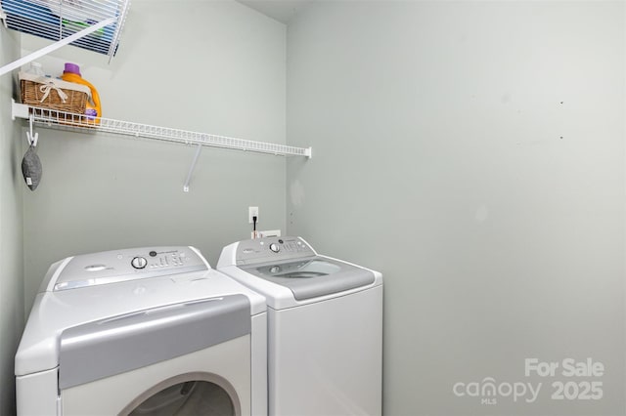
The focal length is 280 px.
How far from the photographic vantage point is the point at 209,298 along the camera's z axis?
3.26 feet

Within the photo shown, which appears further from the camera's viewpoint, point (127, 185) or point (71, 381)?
point (127, 185)

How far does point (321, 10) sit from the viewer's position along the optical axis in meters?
1.83

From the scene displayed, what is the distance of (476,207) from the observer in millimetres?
1165

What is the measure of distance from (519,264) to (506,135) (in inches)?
19.2

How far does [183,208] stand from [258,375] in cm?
108

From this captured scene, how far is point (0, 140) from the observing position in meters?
0.91

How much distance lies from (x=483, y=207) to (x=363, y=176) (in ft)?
2.07

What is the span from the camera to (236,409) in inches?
39.0

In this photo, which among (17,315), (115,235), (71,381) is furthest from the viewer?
(115,235)

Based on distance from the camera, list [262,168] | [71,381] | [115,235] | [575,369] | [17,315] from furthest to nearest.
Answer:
[262,168]
[115,235]
[17,315]
[575,369]
[71,381]

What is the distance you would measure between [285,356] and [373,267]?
0.68 meters

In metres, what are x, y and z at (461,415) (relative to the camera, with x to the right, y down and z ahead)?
(0.63, 0.88, 1.21)

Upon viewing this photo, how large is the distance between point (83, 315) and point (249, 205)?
48.2 inches

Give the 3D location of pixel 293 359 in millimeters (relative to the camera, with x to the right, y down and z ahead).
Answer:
(-74, 587, 1098)

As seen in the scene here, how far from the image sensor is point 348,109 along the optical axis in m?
1.67

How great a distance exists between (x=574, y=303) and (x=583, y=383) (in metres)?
0.26

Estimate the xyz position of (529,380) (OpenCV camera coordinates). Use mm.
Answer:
(794, 632, 1041)

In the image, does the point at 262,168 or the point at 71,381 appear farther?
the point at 262,168

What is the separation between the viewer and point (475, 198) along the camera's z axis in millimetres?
1167

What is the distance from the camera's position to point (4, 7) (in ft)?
3.28

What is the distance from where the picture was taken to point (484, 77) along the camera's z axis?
3.71ft
